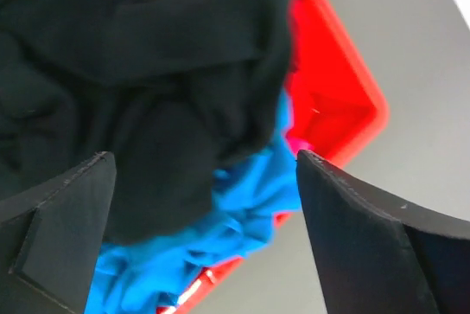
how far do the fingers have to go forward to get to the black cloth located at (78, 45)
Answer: ~2.8 in.
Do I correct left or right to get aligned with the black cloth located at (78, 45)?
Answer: Left.
